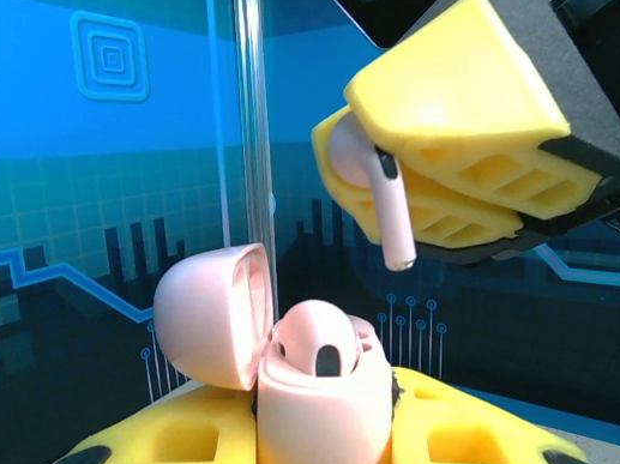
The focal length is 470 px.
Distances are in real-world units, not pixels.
Say how far pixel (581, 223) is from pixel (134, 351).
71.9 cm

Say how far pixel (157, 366) is from pixel (420, 335).
44.4 cm

Say how far pixel (427, 206) is from pixel (252, 288).
4.7 cm

Who's farther from the camera here, pixel (252, 288) or pixel (157, 366)?
Pixel (157, 366)

For this image, is the camera closer to pixel (581, 223) or not, when compared with pixel (134, 351)?
Yes

